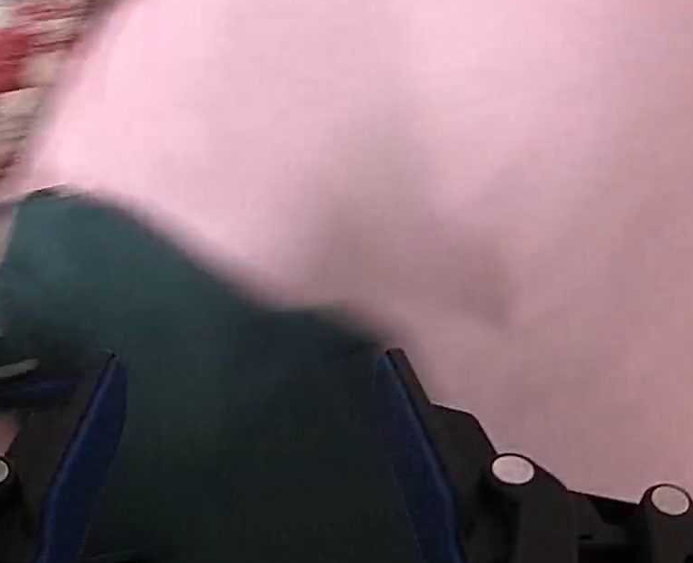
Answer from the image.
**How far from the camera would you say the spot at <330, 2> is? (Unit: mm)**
It's 250 mm away.

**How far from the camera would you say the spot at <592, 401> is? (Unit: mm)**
It's 145 mm away.

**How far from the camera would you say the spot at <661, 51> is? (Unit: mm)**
It's 155 mm away.

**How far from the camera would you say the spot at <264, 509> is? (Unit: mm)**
It's 180 mm away.

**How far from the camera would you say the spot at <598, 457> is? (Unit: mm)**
It's 139 mm away.

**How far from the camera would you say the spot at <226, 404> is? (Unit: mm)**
It's 201 mm away.

